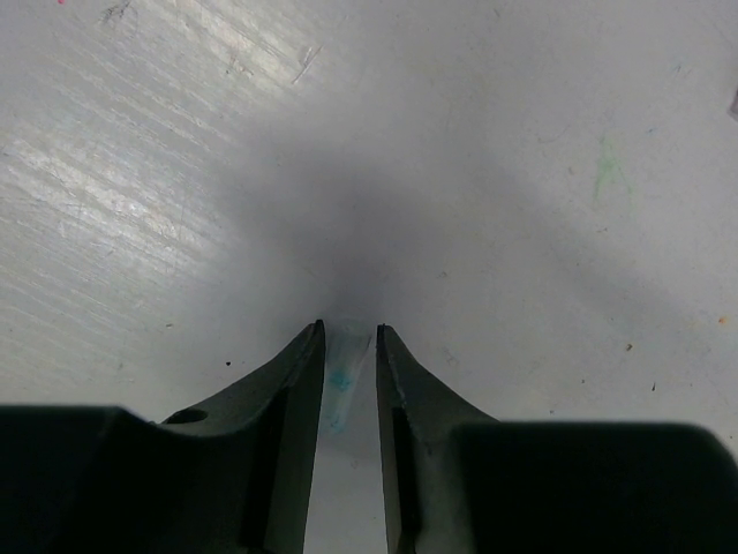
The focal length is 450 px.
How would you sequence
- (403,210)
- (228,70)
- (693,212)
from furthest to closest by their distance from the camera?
(693,212) → (403,210) → (228,70)

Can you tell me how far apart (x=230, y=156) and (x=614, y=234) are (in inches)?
5.28

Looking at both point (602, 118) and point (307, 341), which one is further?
point (602, 118)

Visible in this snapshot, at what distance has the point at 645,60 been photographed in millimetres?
144

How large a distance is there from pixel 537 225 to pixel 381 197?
0.185ft

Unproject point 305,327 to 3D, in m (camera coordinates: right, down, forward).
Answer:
(-0.021, 0.016, 0.150)

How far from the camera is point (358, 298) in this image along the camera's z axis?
0.495 ft

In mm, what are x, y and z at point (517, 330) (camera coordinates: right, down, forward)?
(55, 19, 166)

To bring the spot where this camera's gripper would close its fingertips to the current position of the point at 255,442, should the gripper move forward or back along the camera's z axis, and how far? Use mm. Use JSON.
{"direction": "back", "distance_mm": 81}

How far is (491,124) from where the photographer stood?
0.464 feet

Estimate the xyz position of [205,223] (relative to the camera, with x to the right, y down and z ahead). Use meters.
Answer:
(-0.048, -0.017, 0.134)

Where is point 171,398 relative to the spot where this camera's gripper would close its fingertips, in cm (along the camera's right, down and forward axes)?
(-5.9, 2.2, 0.0)

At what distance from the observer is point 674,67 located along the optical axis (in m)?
0.147

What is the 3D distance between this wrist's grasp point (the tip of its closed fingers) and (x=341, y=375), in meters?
0.018

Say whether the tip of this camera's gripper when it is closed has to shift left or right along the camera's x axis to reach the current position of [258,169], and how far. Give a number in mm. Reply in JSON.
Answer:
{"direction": "left", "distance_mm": 26}

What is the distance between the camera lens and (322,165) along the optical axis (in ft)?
0.445

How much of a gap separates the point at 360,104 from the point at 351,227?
1.45 inches

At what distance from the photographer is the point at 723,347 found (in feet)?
0.619

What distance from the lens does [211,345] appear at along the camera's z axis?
0.480 ft

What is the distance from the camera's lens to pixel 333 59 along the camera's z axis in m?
0.127

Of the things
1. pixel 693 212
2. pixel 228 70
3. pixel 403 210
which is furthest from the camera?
pixel 693 212

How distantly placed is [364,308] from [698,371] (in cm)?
14.9

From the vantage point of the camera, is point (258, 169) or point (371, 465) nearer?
point (258, 169)

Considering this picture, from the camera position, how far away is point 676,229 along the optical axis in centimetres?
16.6

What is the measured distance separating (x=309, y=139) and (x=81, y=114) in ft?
0.201

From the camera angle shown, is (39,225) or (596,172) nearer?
(39,225)
